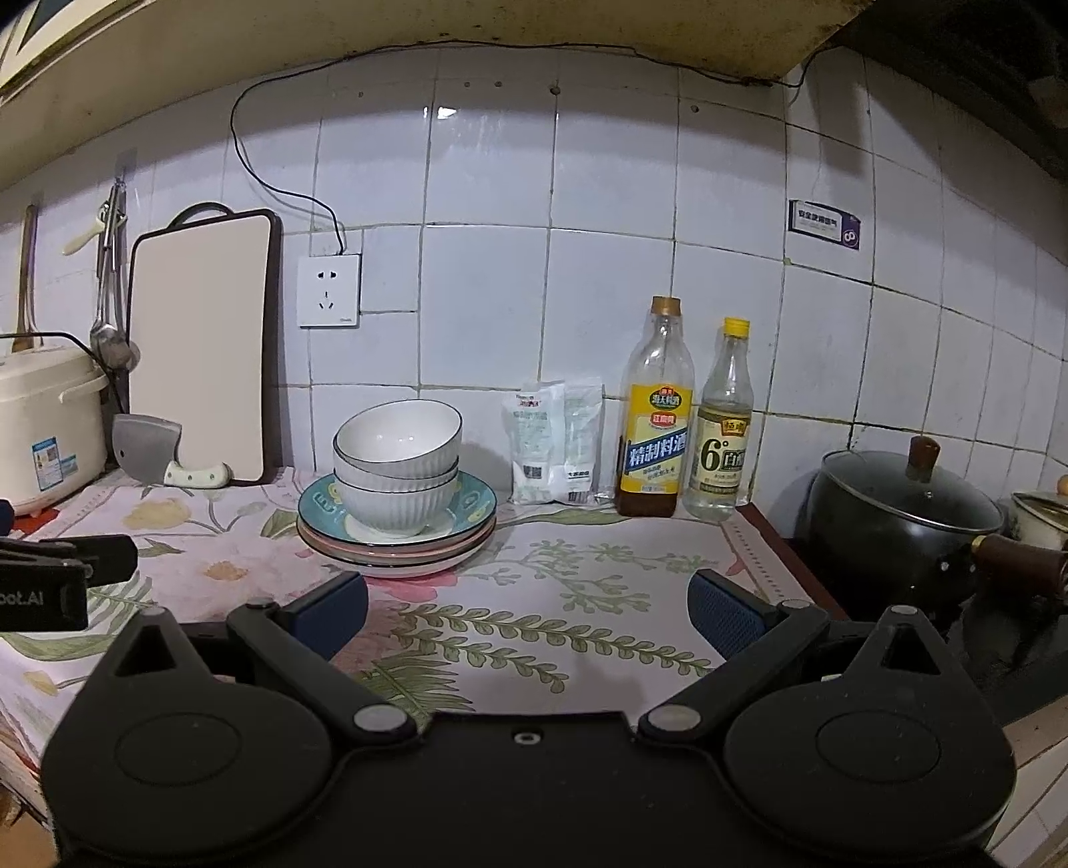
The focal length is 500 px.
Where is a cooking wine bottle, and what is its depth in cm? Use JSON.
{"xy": [658, 384], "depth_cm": 54.4}
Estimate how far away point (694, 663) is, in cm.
34.4
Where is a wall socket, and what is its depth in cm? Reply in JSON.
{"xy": [328, 282], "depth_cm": 56.5}
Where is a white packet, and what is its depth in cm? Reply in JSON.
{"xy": [532, 411], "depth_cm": 58.6}
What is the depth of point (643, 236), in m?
0.545
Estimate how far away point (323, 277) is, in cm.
56.3
